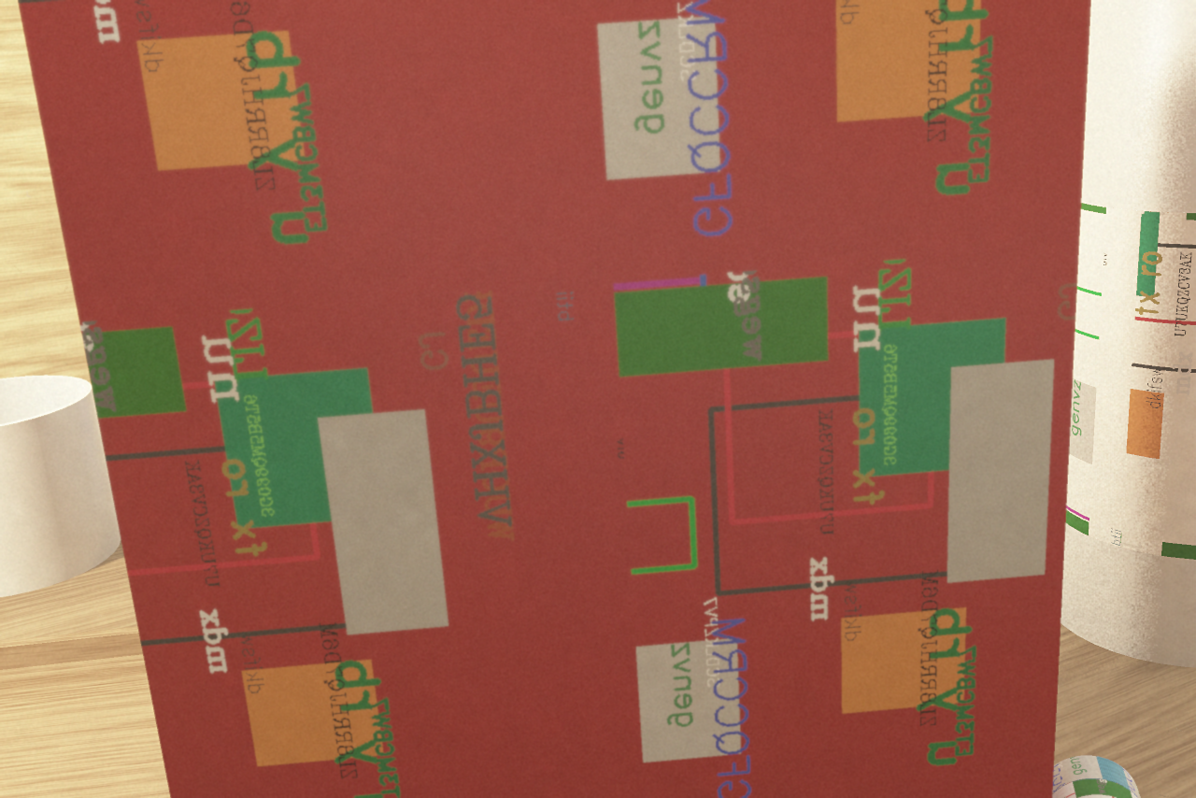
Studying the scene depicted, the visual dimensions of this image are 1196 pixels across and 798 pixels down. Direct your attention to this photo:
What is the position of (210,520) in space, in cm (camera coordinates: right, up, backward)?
(-8.1, -2.5, -26.0)

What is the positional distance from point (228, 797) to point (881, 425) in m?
0.166

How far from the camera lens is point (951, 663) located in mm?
281

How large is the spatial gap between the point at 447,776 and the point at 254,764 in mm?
43

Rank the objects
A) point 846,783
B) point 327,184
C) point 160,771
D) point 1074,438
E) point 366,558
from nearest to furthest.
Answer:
point 327,184, point 366,558, point 846,783, point 160,771, point 1074,438

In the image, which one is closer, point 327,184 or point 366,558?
point 327,184

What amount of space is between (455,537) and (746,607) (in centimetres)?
6.5

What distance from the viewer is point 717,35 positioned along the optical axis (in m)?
0.238

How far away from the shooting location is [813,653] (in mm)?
278

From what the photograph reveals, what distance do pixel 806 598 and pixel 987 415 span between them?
55 millimetres

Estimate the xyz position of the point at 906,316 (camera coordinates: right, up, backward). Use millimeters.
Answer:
(63, 17, -256)

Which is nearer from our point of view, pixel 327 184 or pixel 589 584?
pixel 327 184

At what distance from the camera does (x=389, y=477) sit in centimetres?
26.0

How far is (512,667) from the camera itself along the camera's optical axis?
27.4 cm

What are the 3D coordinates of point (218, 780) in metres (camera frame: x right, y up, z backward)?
(-0.085, -0.085, -0.278)

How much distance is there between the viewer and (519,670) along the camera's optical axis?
0.274 metres

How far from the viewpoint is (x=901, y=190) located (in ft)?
0.816

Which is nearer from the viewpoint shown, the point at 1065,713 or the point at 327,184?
the point at 327,184

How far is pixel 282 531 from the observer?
0.262 m

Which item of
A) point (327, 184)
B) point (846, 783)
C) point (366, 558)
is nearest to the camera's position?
point (327, 184)

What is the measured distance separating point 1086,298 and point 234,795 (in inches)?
12.10

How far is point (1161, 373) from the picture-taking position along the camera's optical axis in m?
0.401
